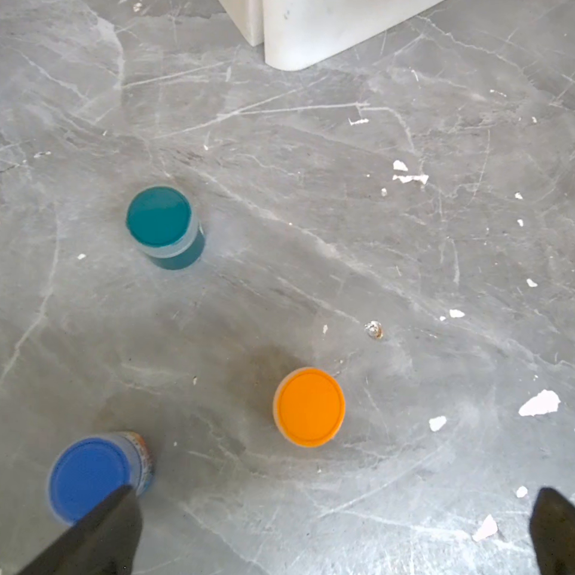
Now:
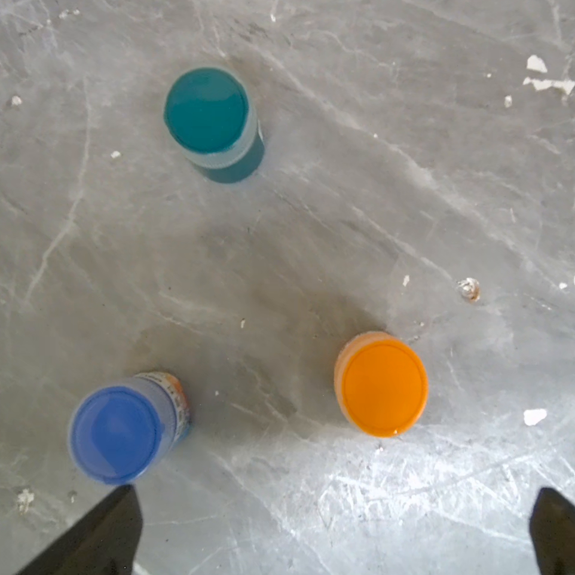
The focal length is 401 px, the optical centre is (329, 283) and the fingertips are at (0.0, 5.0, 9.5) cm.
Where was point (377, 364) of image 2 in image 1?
[304, 389]
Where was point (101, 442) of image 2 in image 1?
[76, 490]
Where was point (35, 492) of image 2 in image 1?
[3, 567]
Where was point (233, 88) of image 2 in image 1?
[178, 199]
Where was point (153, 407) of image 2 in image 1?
[122, 452]
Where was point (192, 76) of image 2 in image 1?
[147, 192]
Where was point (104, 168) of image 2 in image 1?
[71, 268]
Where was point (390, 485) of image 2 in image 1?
[330, 501]
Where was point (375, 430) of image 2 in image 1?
[307, 441]
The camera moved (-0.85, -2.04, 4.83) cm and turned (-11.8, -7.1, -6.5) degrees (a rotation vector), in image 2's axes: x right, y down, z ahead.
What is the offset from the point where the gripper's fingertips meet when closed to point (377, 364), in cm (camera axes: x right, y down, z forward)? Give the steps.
Match in image 1: (304, 389)
Lens distortion: small
Corrected for the turn = (304, 389) rotated by (11.8, 7.1, 6.5) degrees = (347, 303)
Shift in y = 303 − 364 = -61 px
Pixels from centre = 303 − 283 = 20 px
Depth = (focal length × move down − pixels from centre × move ahead) ÷ shift = (401 × (-2.04) − 20 × 4.83) ÷ (-61) = (-818.04 − 96.6) ÷ (-61) = -914.64 ÷ (-61) = 15.0 cm
Right of the camera = (x − centre x) × depth ÷ focal length = (377 − 329) × 15.0 ÷ 401 = 1.8 cm
Down from the camera = (y − centre y) × depth ÷ focal length = (364 − 283) × 15.0 ÷ 401 = 3.0 cm
From the fingertips = (right, down, depth) − fingertips = (1.8, 3.0, 15.0) − (0.0, 5.0, 9.5) = (1.8, -2.0, 5.5) cm
Would closing now pinch that exact spot? no
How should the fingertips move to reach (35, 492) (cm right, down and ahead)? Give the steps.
Match in image 1: (3, 567)
Lens distortion: small
Corrected for the turn = (3, 567) rotated by (11.8, 7.1, 6.5) degrees = (85, 412)
Shift in y = 412 − 492 = -80 px
Pixels from centre = 412 − 283 = 129 px
Depth = (focal length × move down − pixels from centre × move ahead) ÷ shift = (401 × (-2.04) − 129 × 4.83) ÷ (-80) = (-818.04 − 623.07) ÷ (-80) = -1441.11 ÷ (-80) = 18.0 cm
Right of the camera ≈ -13.3 cm
Down from the camera ≈ 8.8 cm
From the fingertips = (right, down, depth) − fingertips = (-13.3, 8.8, 18.0) − (0.0, 5.0, 9.5) = (-13.3, 3.8, 8.5) cm
Would closing now pinch that exact spot? no
